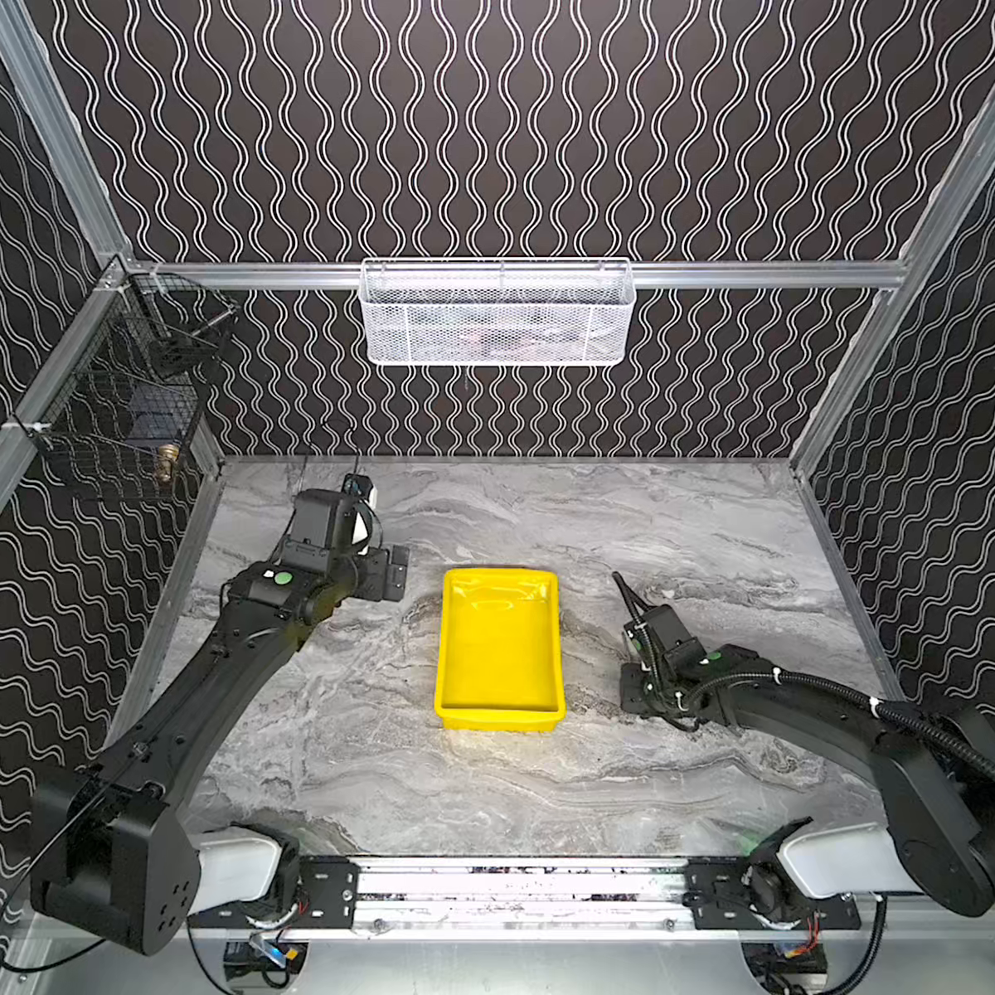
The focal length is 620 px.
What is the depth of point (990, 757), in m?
0.457
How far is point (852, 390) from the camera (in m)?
1.097
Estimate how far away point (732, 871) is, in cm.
77.2
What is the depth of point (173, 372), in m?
0.941
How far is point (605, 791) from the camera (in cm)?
84.2
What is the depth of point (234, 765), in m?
0.863
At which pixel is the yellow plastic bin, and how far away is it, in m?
(501, 667), 0.930 m
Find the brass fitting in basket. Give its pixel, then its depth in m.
(167, 452), 0.829 m
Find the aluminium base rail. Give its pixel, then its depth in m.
(610, 895), 0.772 m
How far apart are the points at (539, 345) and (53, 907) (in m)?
0.814
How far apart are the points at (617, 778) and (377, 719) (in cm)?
34.9
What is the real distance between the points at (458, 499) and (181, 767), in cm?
78.5
